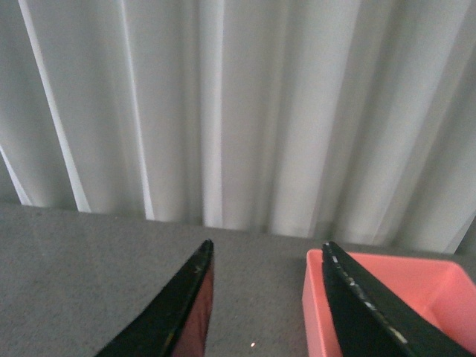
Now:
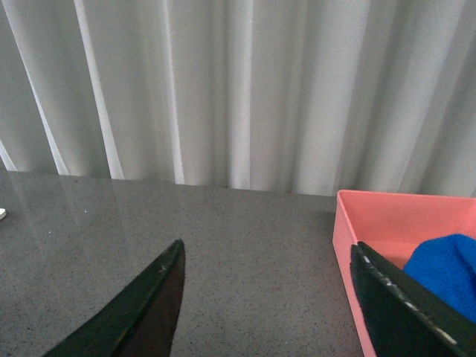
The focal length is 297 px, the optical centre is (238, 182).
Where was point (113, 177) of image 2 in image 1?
[79, 209]
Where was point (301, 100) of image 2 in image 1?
[276, 141]
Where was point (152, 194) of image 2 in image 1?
[119, 232]
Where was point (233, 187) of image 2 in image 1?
[206, 225]
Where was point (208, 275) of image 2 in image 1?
hidden
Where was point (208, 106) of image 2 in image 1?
[178, 144]
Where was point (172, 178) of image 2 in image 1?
[142, 212]
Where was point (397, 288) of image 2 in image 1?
on the gripper
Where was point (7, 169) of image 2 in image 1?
out of view
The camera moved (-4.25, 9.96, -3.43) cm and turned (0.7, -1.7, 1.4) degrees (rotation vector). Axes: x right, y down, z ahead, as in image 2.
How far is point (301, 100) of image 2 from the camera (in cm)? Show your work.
Match in image 1: (276, 141)
Lens distortion: small
Corrected for the turn = (276, 141) rotated by (-0.7, 1.7, -1.4) degrees = (284, 144)
Parallax in y = 144 - 100 = 44 px
Pixels from centre = 144 - 182 = -38 px
Depth = (focal length * move down - pixels from centre * move ahead) / parallax = (297 * 9.96 - (-38) * (-3.43)) / 44 = (2958.12 - 130.34) / 44 = 2827.78 / 44 = 64.3 cm
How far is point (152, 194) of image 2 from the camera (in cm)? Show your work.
Match in image 1: (119, 232)
Lens distortion: small
Corrected for the turn = (119, 232) rotated by (-0.7, 1.7, -1.4) degrees = (130, 238)
Parallax in y = 238 - 194 = 44 px
Pixels from centre = 238 - 182 = 56 px
Depth = (focal length * move down - pixels from centre * move ahead) / parallax = (297 * 9.96 - 56 * (-3.43)) / 44 = (2958.12 - (-192.08)) / 44 = 3150.2 / 44 = 71.6 cm
